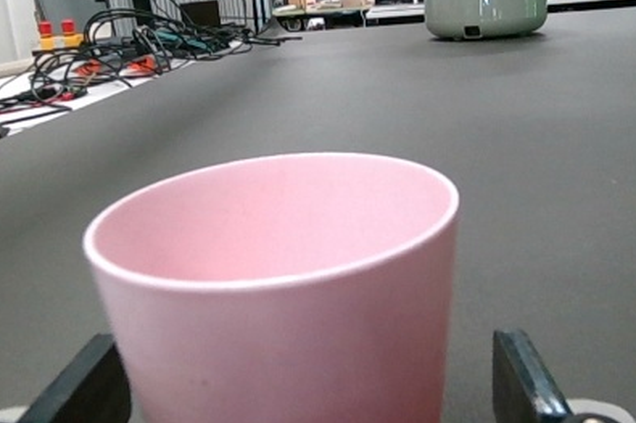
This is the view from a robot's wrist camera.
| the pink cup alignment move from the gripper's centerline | left: 0.1 centimeters, then up: 4.6 centimeters |
